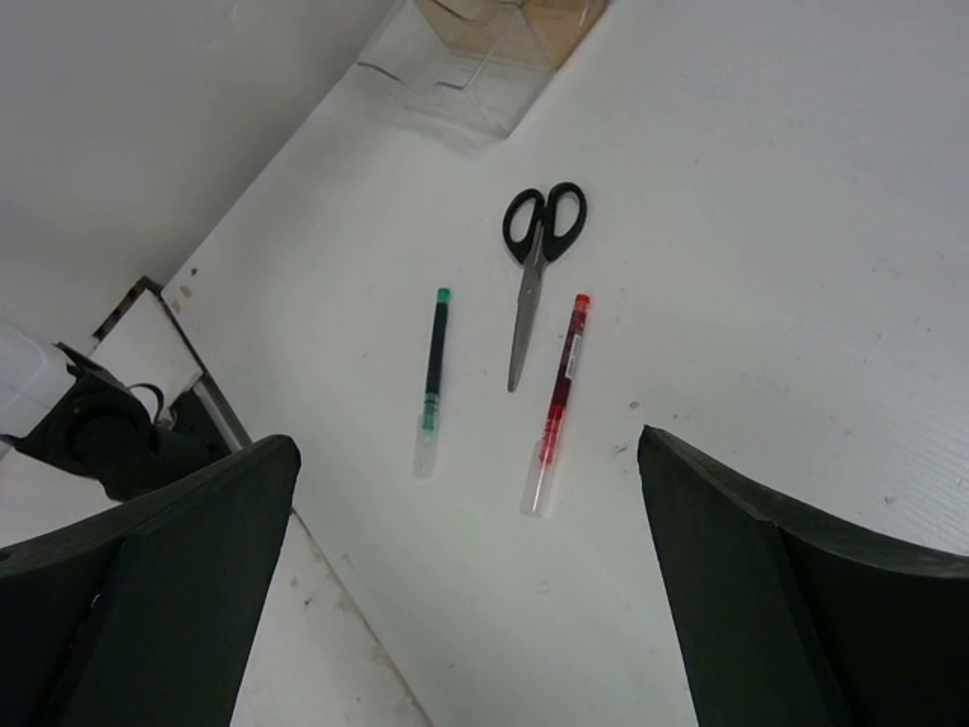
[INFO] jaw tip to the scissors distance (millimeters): 291
